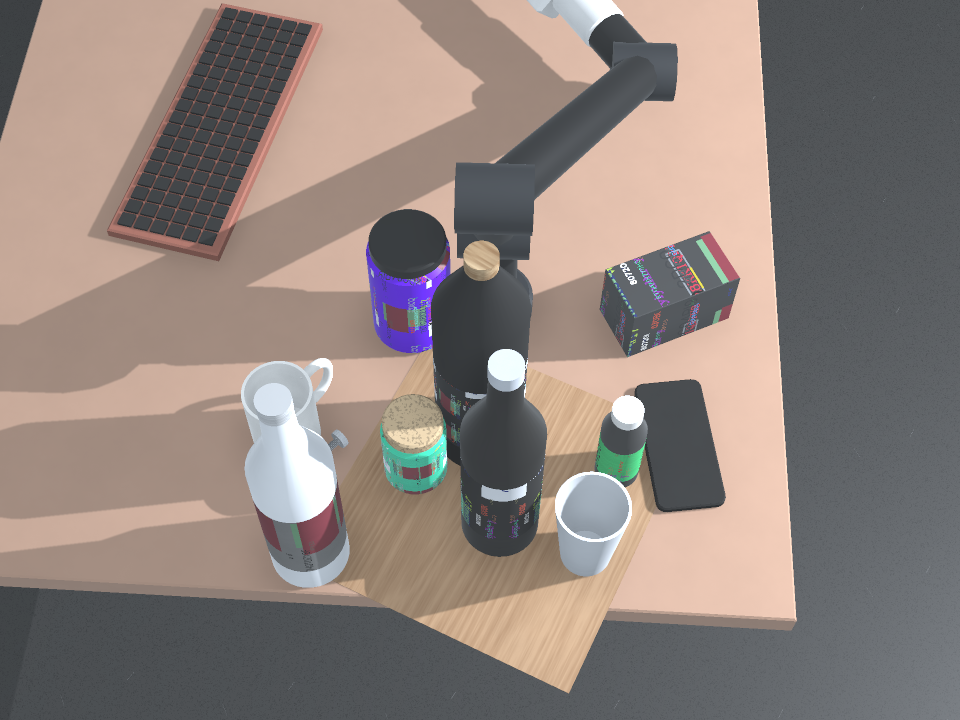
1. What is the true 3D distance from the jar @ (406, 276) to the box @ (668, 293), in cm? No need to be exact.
27 cm
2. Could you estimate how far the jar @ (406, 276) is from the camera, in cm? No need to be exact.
135 cm
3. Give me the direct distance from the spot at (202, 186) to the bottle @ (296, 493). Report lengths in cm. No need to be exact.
52 cm
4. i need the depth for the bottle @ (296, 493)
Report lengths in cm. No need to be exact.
117 cm
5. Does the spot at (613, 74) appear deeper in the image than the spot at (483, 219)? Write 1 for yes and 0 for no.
1
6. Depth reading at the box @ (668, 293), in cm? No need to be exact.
142 cm
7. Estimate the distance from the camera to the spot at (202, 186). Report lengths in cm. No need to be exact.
156 cm
